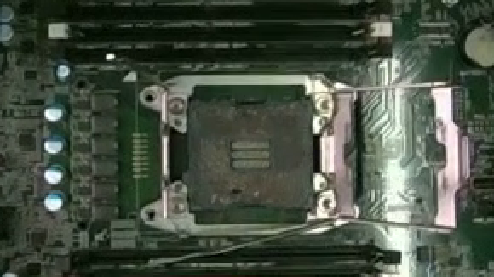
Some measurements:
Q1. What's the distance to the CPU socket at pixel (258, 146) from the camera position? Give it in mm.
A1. approx. 320 mm

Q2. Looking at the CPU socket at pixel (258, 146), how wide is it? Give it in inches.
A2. approx. 3.6 in

